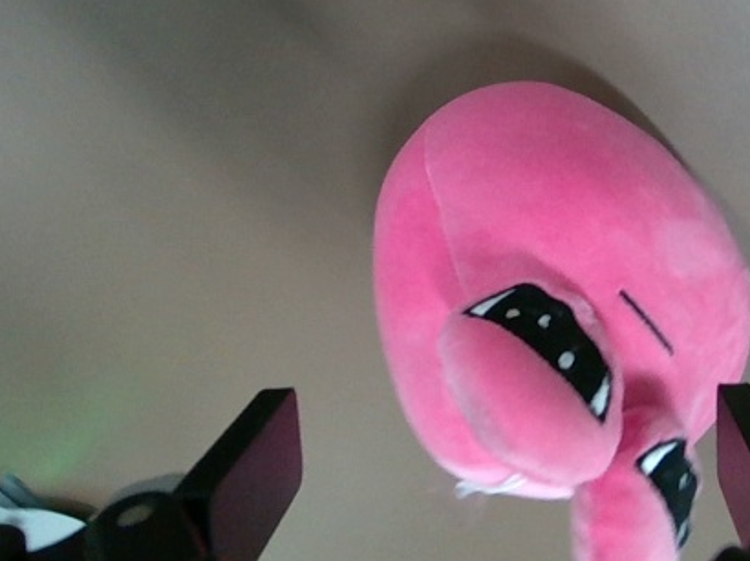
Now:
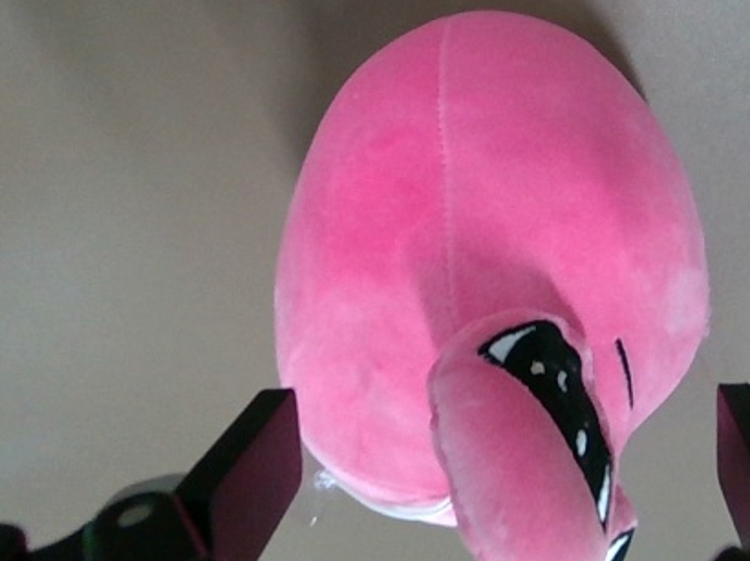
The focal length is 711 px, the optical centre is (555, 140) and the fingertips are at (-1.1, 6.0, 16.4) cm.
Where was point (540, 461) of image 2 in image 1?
[509, 368]
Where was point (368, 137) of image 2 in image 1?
[392, 210]
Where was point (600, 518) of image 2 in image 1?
[594, 412]
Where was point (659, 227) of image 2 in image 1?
[624, 192]
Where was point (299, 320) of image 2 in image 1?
[395, 360]
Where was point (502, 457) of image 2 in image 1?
[479, 371]
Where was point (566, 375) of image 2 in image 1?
[550, 317]
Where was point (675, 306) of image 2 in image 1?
[676, 253]
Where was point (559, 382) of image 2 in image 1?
[540, 322]
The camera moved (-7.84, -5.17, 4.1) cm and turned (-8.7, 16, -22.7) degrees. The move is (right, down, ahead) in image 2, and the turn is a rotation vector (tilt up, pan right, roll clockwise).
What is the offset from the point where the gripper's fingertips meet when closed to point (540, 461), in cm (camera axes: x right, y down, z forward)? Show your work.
Same point in image 1: (509, 368)
Lens distortion: small
Corrected for the turn = (509, 368) rotated by (8.7, -16, 22.7) degrees = (242, 192)
Disparity in x = 242 - 540 = -298 px
Pixels from centre = 242 - 555 = -313 px
Depth = (focal length * move right - pixels from centre * move ahead) / disparity = (711 * (-7.84) - (-313) * 4.1) / (-298) = (-5574.24 - (-1283.3)) / (-298) = -4290.94 / (-298) = 14.4 cm
Right of the camera = (x - centre x) * depth / focal length = (540 - 555) * 14.4 / 711 = -0.3 cm
Down from the camera = (y - centre y) * depth / focal length = (461 - 140) * 14.4 / 711 = 6.5 cm
Offset = (right, down, depth) - fingertips = (-0.3, 6.5, 14.4) - (-1.1, 6.0, 16.4) = (0.8, 0.5, -2.0) cm
If I closed now, would that point be between the fingertips? yes
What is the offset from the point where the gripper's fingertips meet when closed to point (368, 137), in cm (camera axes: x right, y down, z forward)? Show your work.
Same point in image 1: (392, 210)
Lens distortion: small
Corrected for the turn = (392, 210) rotated by (8.7, -16, 22.7) degrees = (172, -13)
Disparity in x = 172 - 368 = -196 px
Pixels from centre = 172 - 555 = -383 px
Depth = (focal length * move right - pixels from centre * move ahead) / disparity = (711 * (-7.84) - (-383) * 4.1) / (-196) = (-5574.24 - (-1570.3)) / (-196) = -4003.94 / (-196) = 20.4 cm
Right of the camera = (x - centre x) * depth / focal length = (368 - 555) * 20.4 / 711 = -5.4 cm
Down from the camera = (y - centre y) * depth / focal length = (137 - 140) * 20.4 / 711 = -0.1 cm
Offset = (right, down, depth) - fingertips = (-5.4, -0.1, 20.4) - (-1.1, 6.0, 16.4) = (-4.3, -6.1, 4.0) cm
If I closed now, would that point be between the fingertips? no
